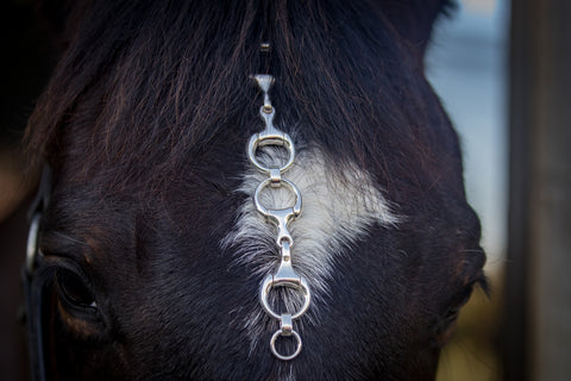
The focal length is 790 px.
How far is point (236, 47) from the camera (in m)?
0.472
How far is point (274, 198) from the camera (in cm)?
43.1
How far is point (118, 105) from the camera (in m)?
0.469
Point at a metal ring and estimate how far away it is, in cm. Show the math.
Pixel: (284, 283)
Endpoints: (259, 292), (311, 297)
Span in the image = √((311 - 259)² + (297 - 292)²) = 52 px
Physical span ≈ 2.7 cm
Distance = focal length · physical span / span in the image = 790 · 2.7 / 52 = 41.0 cm
